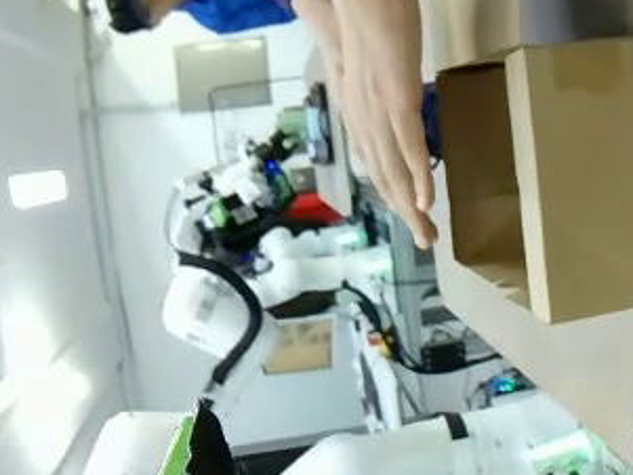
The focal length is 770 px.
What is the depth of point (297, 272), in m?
2.86
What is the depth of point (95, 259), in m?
5.61
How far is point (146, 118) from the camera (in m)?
6.02
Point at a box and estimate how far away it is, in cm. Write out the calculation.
Pixel: (547, 125)
Opposite edges: (538, 47), (564, 319)
Apparent span = sqrt((564 - 538)**2 + (319 - 47)**2) = 273 px
Real span ~ 17.7 cm
Depth = focal length * real span / apparent span = 770 * 17.7 / 273 = 49.9 cm
